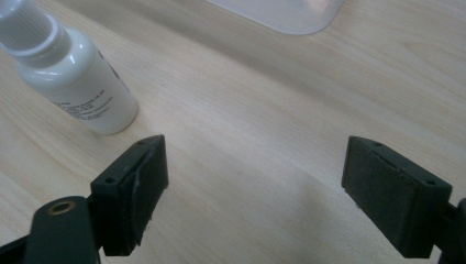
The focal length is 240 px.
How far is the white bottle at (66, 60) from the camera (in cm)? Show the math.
Actual size ≈ 3.0 cm
Edges: (42, 94), (85, 34)
Apparent size = √((85 − 42)² + (94 − 34)²) = 74 px
Distance = focal length × actual size ÷ apparent size = 240 × 3.0 ÷ 74 = 9.7 cm
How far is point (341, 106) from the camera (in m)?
0.140
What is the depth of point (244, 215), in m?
0.116
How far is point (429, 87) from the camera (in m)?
0.146
